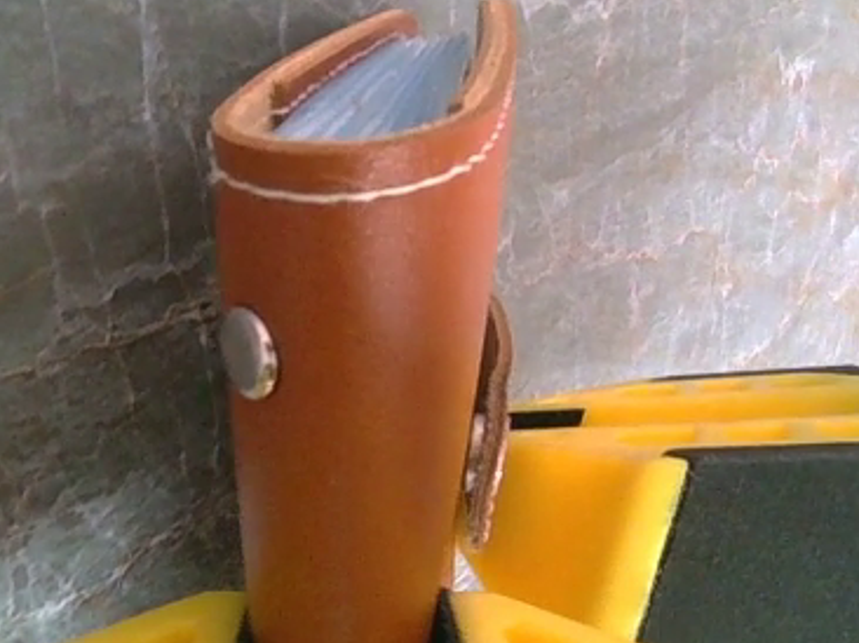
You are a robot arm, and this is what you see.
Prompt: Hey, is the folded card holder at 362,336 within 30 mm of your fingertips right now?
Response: no

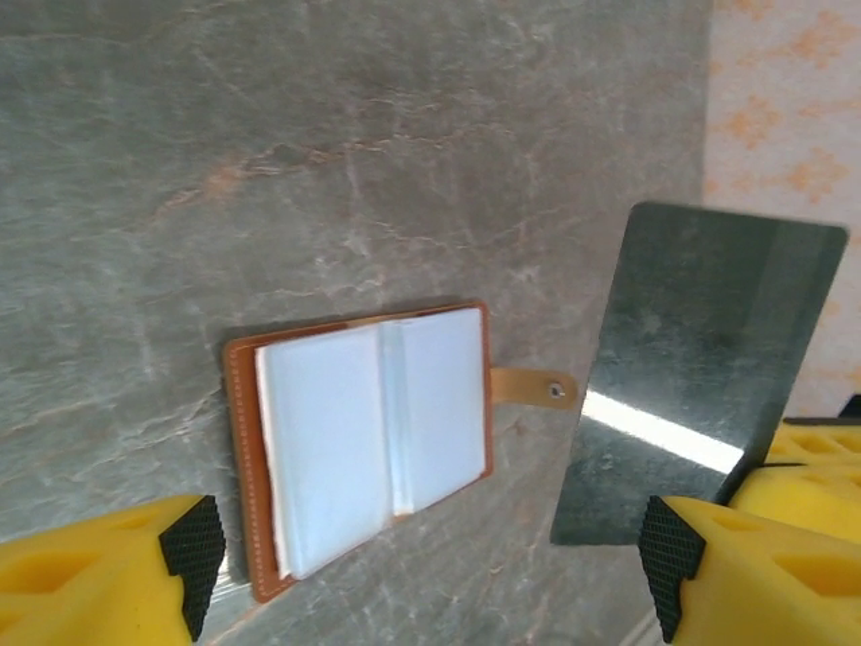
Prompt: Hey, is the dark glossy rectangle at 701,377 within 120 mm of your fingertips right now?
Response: yes

